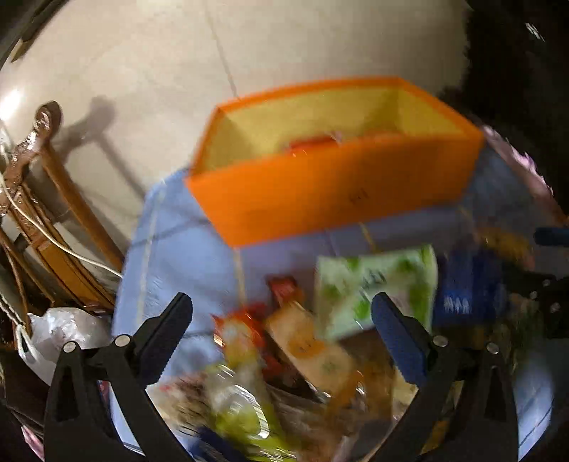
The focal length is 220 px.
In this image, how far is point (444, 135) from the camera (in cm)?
15.1

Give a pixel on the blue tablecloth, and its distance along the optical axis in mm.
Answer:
[171,249], 292 mm

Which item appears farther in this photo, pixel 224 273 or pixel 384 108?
pixel 384 108

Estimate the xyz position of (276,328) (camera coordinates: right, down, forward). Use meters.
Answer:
(-0.004, 0.078, 0.171)

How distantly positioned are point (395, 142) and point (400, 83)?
0.252 metres

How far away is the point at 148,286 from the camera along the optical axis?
0.865ft

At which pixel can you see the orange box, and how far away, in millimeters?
[334,188], 199 millimeters

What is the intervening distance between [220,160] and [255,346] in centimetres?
21.9

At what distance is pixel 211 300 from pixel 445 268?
249 millimetres

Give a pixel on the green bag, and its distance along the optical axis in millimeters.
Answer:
(373, 288), 160 millimeters

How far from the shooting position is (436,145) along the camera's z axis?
156 millimetres

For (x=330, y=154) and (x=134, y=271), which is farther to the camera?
(x=134, y=271)

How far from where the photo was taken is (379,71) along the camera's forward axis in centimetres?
29.5

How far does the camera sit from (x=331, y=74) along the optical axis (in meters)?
0.303

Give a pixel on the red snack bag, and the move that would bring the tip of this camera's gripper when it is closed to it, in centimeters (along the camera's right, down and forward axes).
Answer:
(313, 141), offset (5.4, -19.5, 22.1)

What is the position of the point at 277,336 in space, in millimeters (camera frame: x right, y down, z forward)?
(-4, 83, 165)

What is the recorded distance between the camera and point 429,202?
22.9 centimetres

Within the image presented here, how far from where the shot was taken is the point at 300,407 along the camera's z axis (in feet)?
0.415

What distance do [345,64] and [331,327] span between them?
39.8 centimetres

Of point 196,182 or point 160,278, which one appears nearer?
point 196,182

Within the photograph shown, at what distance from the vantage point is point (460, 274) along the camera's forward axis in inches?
5.71
